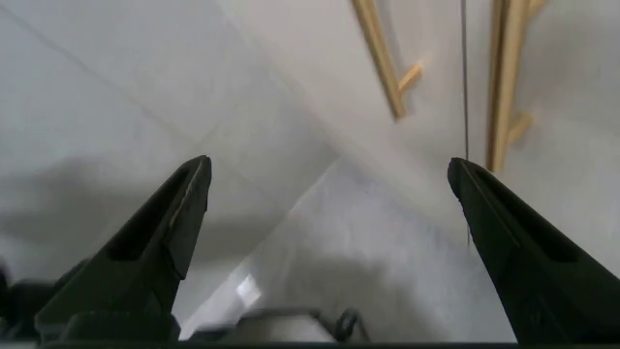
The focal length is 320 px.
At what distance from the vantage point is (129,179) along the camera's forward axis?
55.7 cm

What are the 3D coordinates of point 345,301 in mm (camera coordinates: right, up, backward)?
(85, -311, -770)

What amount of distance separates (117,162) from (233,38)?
28.3 centimetres

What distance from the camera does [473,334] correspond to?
628 millimetres

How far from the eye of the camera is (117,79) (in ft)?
1.486

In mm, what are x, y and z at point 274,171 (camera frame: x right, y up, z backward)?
(-84, 7, -748)

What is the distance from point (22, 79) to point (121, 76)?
0.358 ft

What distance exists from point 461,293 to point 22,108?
81.1 centimetres

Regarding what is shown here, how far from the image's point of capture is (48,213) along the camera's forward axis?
0.515m

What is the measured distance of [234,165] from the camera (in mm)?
670

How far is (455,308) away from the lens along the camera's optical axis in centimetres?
65.7

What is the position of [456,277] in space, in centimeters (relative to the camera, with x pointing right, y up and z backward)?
(31.3, -22.2, -67.5)

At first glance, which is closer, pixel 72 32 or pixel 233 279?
pixel 72 32

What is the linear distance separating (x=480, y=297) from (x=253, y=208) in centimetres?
53.4

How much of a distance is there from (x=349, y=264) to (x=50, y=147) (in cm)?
64.7

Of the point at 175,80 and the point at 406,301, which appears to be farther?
the point at 406,301

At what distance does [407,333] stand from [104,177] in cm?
67.0

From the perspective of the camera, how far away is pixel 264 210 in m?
0.815

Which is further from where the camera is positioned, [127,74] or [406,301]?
[406,301]

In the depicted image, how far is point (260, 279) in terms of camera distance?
91.3 centimetres

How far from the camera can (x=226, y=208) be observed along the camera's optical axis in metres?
0.735
